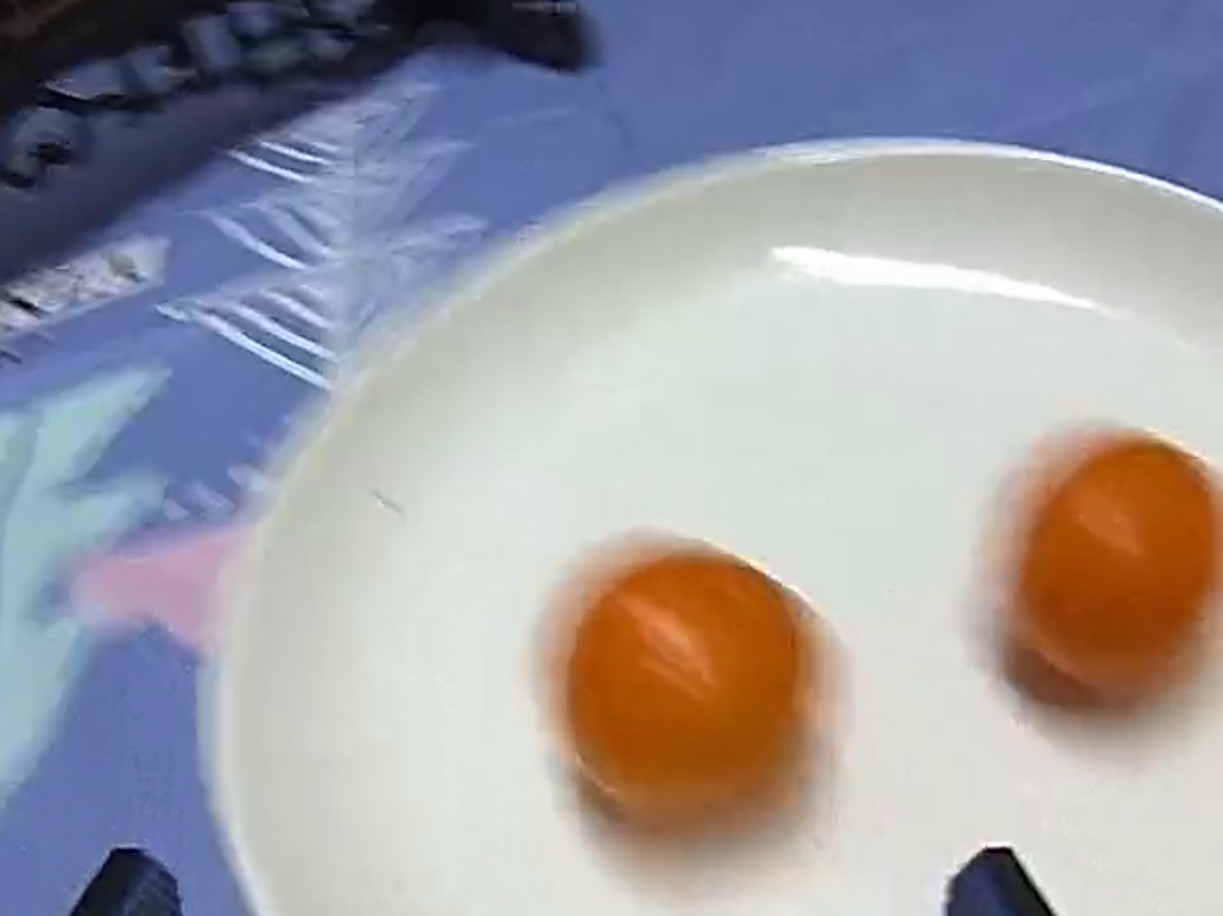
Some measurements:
Operator: what depth is the white plate at (812,359) at
[1] 0.28 m
[2] 0.55 m
Robot: 1
Operator: How wide must the gripper open to fit around the orange fruit at (691,661)?
[1] 0.04 m
[2] 0.09 m
Robot: 1
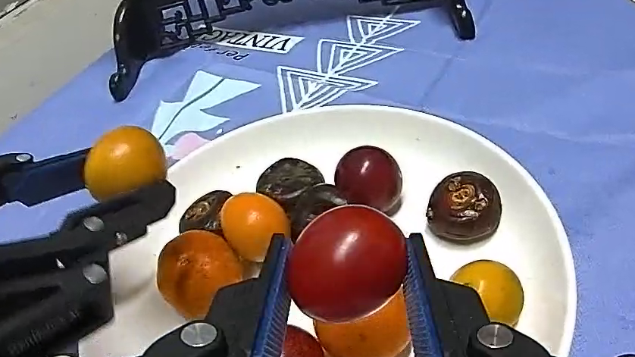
Operator: what depth is the dark brown fruit at (465,203) at
[1] 0.24 m
[2] 0.42 m
[3] 1.31 m
[4] 0.74 m
Robot: 1
Operator: How wide must the gripper open to fit around the dark brown fruit at (465,203)?
[1] 0.19 m
[2] 0.02 m
[3] 0.09 m
[4] 0.04 m
Robot: 4
